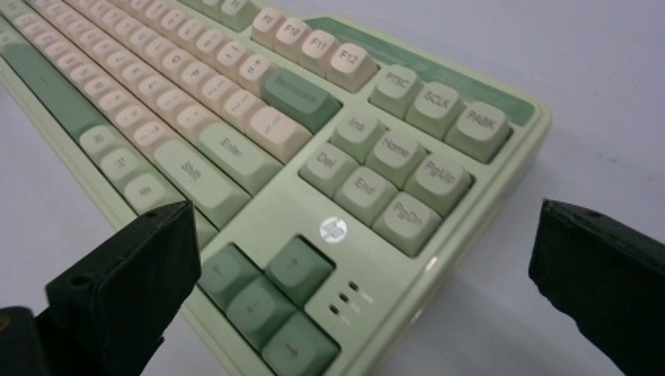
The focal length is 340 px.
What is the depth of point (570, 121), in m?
0.167
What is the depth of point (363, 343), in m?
0.106
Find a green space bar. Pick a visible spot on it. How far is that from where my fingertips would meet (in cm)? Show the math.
Where the fingertips would meet: at (358, 207), depth: about 11.2 cm
Green space bar: at (77, 115), depth: about 17.4 cm
Ahead = object depth - fingertip depth = 17.4 - 11.2 = 6.2 cm
Right of the fingertips: about -14.0 cm
Down from the fingertips: about -4.4 cm
Straight-line distance = sqrt(ahead^2 + right^2 + down^2) = sqrt(6.2^2 + (-14.0)^2 + (-4.4)^2) = 15.9 cm
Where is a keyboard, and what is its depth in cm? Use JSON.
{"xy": [345, 151], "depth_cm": 13.7}
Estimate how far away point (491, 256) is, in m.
0.139
